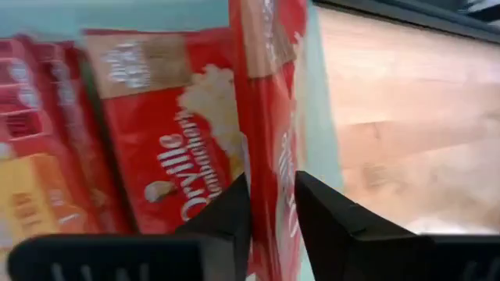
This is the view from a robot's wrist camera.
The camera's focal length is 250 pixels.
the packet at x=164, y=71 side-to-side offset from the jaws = Left: 6 centimeters.
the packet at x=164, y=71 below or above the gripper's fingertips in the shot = Above.
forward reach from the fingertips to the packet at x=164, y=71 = 4 centimeters.
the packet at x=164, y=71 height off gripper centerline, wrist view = Up: 5 centimeters.
